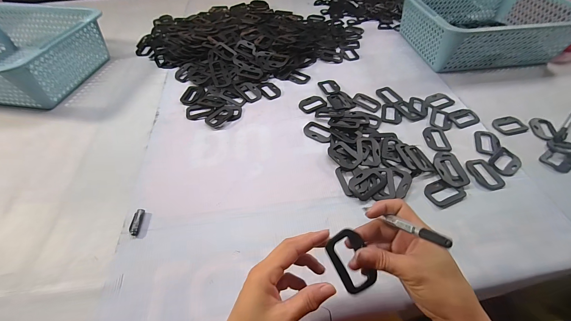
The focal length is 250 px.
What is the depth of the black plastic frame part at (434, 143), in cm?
48.7
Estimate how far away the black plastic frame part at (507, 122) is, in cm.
50.6
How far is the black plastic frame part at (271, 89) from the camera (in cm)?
58.9
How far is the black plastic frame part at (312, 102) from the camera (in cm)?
55.8
